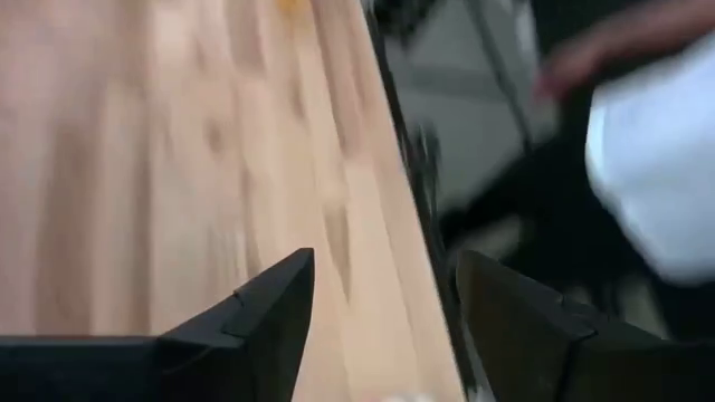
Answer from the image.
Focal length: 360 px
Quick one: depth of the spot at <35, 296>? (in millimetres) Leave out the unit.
299
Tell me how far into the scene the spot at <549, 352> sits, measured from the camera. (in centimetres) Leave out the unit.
6.3
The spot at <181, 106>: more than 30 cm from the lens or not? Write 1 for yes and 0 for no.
1
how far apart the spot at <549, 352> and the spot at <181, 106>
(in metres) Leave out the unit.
0.437
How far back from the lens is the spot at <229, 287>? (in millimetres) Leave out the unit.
363
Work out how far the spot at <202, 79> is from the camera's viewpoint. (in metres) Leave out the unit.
0.429
